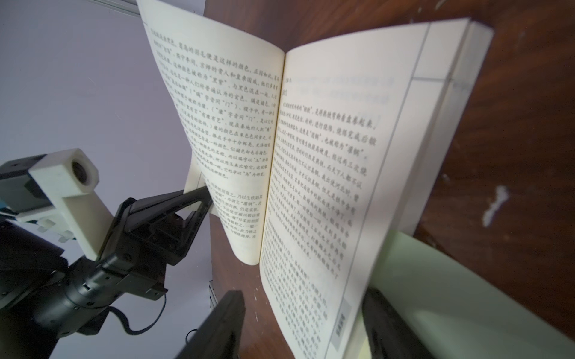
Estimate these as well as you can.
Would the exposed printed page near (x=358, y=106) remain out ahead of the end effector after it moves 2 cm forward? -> yep
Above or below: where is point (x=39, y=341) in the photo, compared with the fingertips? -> below
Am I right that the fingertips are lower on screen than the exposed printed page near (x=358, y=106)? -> yep
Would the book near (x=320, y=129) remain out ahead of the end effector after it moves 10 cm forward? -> nope
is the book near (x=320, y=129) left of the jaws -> nope
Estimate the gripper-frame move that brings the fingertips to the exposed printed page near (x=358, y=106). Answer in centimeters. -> right: 2.6 cm / up: 7.4 cm / forward: 3.9 cm
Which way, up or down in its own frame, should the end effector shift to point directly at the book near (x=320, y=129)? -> up
